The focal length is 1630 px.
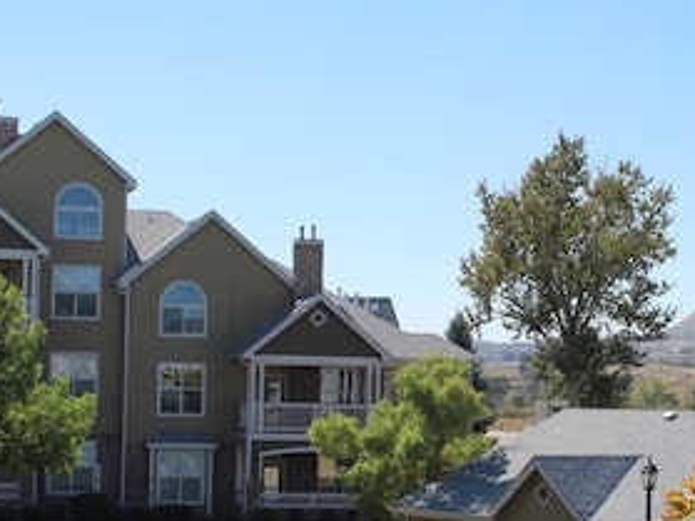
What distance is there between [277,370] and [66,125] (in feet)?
33.3

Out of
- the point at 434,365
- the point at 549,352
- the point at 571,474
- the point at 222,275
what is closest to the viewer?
the point at 571,474

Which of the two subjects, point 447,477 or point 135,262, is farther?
point 135,262

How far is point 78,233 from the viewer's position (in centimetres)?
5030

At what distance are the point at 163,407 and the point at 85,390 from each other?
104 inches

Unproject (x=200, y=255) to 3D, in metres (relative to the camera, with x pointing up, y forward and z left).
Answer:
(0.15, 51.92, 4.63)

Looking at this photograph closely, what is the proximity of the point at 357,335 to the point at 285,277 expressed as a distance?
3.10 m

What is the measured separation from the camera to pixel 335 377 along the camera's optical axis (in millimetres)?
52529

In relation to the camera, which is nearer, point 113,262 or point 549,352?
point 113,262

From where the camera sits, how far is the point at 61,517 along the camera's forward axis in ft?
163

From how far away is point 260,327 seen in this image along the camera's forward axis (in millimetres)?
51900

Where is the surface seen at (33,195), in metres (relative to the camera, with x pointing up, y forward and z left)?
(1.93, 49.75, 9.41)

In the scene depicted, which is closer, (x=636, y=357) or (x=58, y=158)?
(x=58, y=158)

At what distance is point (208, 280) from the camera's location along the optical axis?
51.9 metres

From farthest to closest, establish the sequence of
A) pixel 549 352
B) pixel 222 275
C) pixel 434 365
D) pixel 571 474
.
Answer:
pixel 549 352
pixel 222 275
pixel 434 365
pixel 571 474

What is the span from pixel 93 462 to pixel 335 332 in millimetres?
8457

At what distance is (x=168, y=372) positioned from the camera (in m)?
51.6

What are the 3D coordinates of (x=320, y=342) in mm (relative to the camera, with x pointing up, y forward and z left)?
(-2572, 51024, 850)

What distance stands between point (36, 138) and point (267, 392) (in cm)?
1074

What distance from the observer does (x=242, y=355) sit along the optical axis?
5040 cm

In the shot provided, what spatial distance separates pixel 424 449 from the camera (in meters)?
42.6

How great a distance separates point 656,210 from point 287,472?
64.5ft

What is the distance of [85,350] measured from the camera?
50626mm
